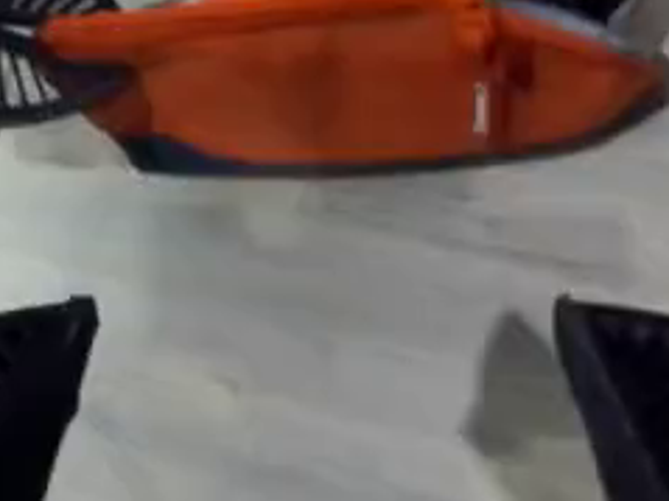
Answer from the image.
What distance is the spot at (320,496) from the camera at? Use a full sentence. The distance between the lens and the spot at (320,496) is 41.3cm.
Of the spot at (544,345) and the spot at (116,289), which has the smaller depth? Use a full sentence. Of the spot at (544,345) and the spot at (116,289), nearest the camera position is the spot at (544,345).
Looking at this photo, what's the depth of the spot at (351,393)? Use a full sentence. The z-distance from the camera to the spot at (351,393) is 41.1cm.
